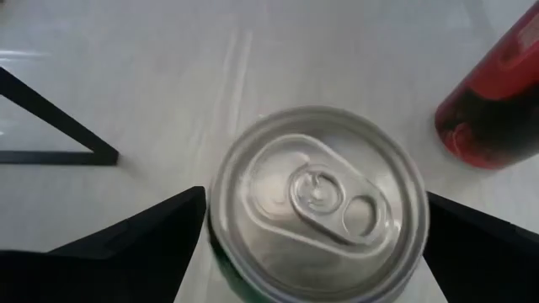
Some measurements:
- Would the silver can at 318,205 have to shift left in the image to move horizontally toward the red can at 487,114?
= no
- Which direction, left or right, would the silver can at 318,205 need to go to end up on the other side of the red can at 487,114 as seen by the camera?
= right
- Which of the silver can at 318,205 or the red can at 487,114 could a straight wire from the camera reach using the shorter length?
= the silver can
